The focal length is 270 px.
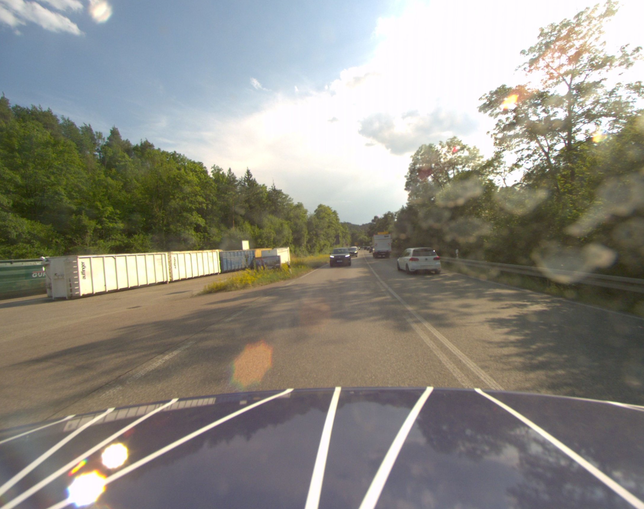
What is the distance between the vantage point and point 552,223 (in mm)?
11284

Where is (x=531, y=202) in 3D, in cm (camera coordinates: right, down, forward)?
(924, -228, 1131)

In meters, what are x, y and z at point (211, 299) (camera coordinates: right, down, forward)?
(-4.69, 1.93, 12.00)

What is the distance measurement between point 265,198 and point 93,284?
49.4 metres

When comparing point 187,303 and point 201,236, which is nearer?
point 187,303

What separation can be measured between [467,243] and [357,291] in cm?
1264

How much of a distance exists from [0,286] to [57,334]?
15.8m

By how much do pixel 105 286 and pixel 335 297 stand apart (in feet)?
55.0

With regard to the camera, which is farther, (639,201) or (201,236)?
(201,236)

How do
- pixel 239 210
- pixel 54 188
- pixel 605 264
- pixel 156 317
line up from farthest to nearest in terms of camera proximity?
pixel 239 210 → pixel 54 188 → pixel 156 317 → pixel 605 264

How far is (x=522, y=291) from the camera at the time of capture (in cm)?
880

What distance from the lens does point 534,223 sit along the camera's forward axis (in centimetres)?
1138

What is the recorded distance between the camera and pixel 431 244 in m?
23.5

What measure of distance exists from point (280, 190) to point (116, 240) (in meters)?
38.4

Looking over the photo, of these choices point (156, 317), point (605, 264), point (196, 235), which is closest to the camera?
point (605, 264)

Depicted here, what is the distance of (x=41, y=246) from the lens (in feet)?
103

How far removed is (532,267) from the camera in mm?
11036

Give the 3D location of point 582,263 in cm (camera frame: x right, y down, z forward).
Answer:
(894, 32, 874)

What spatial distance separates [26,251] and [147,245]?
11670 mm

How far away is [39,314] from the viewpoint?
1317 centimetres

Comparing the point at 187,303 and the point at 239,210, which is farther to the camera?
the point at 239,210

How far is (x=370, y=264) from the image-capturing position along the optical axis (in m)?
25.1

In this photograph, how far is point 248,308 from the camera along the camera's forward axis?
8239mm
